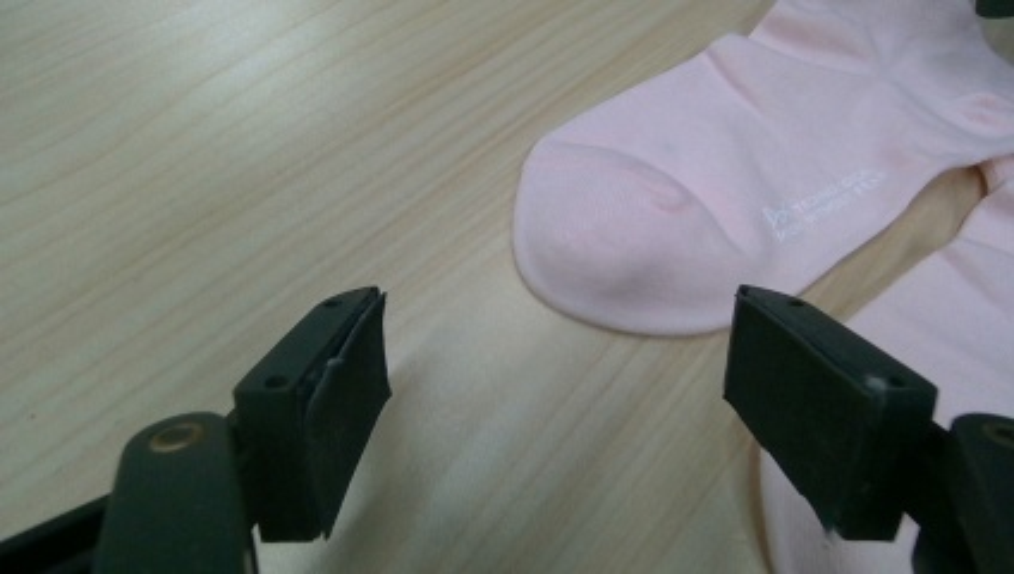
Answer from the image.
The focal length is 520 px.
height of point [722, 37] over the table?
~0.0cm
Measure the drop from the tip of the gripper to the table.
~1.7cm
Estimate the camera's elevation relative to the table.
~12.2cm
